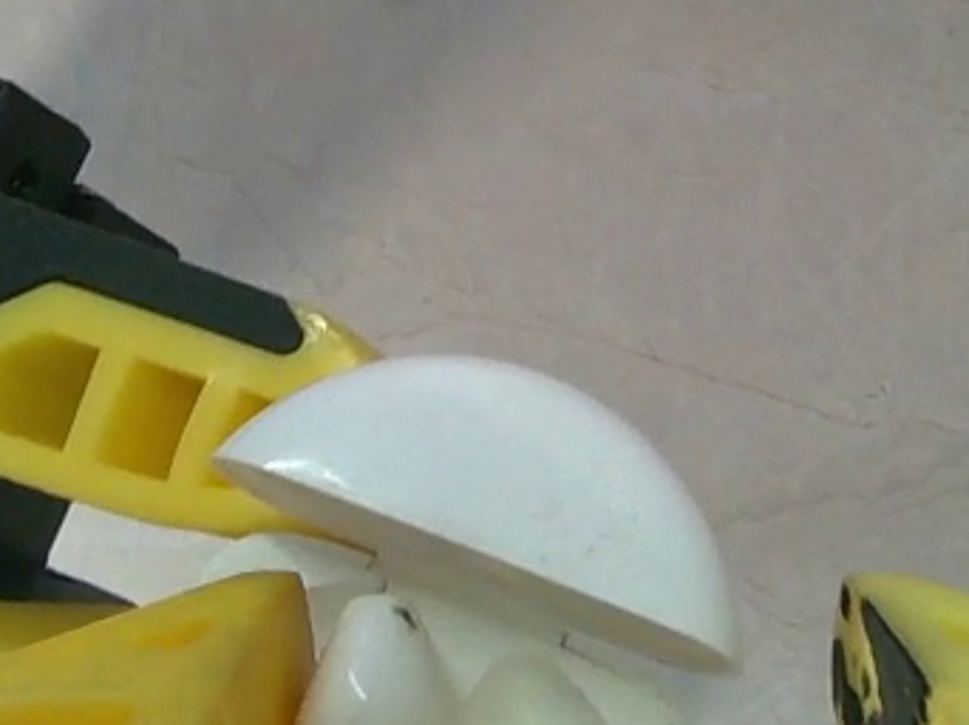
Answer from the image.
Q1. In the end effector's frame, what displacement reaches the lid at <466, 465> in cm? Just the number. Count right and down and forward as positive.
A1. -0.9, -1.6, +0.2

